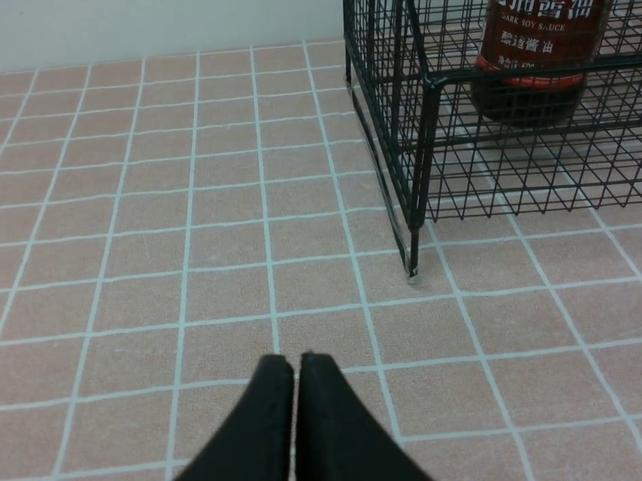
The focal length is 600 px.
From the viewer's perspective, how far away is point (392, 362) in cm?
32.1

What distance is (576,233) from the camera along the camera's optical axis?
1.298 ft

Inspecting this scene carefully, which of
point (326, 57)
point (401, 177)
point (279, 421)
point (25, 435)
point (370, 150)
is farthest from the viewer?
point (326, 57)

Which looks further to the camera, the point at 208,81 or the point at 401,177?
the point at 208,81

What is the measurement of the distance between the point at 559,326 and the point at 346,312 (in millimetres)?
116

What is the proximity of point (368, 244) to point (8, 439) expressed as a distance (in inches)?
9.08

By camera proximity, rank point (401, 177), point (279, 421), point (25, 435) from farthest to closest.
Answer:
point (401, 177) → point (25, 435) → point (279, 421)

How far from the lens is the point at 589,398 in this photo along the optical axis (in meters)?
0.30

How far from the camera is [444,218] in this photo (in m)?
0.41

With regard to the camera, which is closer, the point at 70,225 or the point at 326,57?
the point at 70,225

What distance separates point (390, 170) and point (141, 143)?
0.21 metres

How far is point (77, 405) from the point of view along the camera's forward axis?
0.30m

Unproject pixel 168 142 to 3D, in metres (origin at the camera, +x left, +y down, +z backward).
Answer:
(0.123, -0.079, -0.482)

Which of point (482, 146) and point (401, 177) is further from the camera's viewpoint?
point (482, 146)

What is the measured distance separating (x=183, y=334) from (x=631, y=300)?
0.25m

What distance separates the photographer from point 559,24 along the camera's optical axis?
0.36 m

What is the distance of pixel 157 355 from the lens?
32.4 centimetres

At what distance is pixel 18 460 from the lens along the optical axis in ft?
0.91

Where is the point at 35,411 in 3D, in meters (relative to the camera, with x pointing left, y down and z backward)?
(0.144, 0.087, -0.298)

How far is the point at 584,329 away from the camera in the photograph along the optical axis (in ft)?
1.10

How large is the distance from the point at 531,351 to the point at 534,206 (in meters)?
0.13

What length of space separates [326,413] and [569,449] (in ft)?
0.77

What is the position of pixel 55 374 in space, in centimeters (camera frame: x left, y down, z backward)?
(14.2, 7.2, -31.5)
